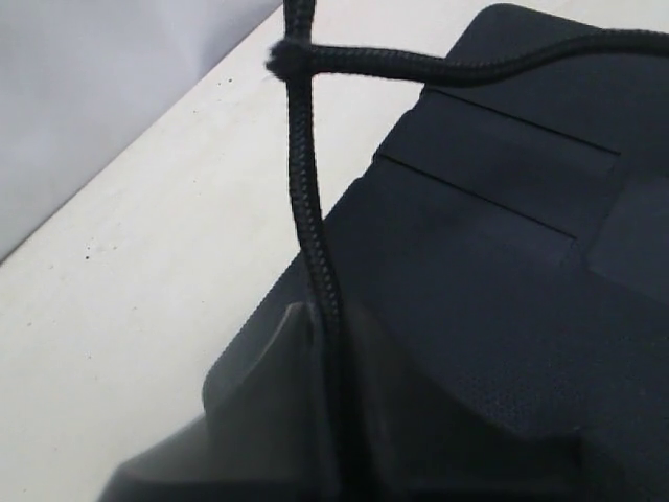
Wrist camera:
### If I'm looking through this camera, how far away is the spot at pixel (489, 442)?
2.4 in

### If I'm looking through this camera, how far away is the spot at pixel (431, 417)?
2.7 in

### If I'm looking through this camera, how far away is the spot at pixel (73, 50)?
10.7 in

### If I'm looking through this camera, how far away is the spot at pixel (499, 260)?
6.5 in

### If I'm looking through this camera, how far away is the spot at pixel (326, 184)?
10.7 in

### If I'm looking through this camera, how far away is the spot at pixel (94, 140)?
11.9 in

### Say the depth of the spot at pixel (539, 177).
7.0 in

